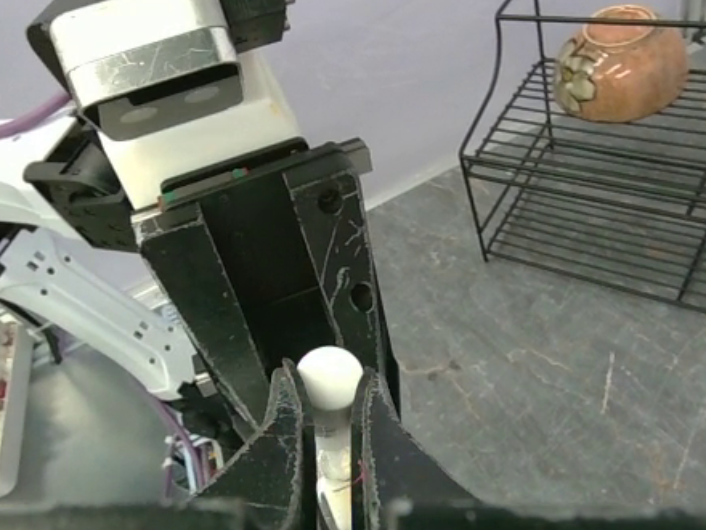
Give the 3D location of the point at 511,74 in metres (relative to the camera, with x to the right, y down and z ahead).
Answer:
(0.218, -0.261, 0.881)

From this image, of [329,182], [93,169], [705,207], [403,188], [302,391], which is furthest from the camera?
[403,188]

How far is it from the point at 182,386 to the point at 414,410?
0.24 metres

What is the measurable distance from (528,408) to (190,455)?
0.38 metres

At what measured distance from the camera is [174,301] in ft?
0.63

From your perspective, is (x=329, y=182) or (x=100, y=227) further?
(x=100, y=227)

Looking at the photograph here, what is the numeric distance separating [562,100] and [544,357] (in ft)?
0.87

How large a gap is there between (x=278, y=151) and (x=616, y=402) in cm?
51.0

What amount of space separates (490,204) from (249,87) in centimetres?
64.7

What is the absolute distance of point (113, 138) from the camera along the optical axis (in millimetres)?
186

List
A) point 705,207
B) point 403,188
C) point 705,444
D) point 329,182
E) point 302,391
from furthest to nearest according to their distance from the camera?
point 403,188
point 705,207
point 705,444
point 329,182
point 302,391

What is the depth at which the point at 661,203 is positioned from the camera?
72.5 centimetres

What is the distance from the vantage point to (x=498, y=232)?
2.518 ft

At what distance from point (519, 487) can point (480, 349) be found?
0.515 feet

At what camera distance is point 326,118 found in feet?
2.75

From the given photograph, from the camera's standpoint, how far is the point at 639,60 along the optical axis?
0.60 m

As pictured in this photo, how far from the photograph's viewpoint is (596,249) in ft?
2.34

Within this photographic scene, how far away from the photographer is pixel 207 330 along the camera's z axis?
0.20 metres

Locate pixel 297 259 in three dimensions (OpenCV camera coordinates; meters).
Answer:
(-0.019, -0.002, 0.216)

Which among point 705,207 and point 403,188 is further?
point 403,188

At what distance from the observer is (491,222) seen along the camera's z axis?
78.8cm

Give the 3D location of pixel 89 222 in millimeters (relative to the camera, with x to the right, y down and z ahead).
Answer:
(-137, -22, 326)

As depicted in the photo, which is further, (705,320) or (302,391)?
(705,320)
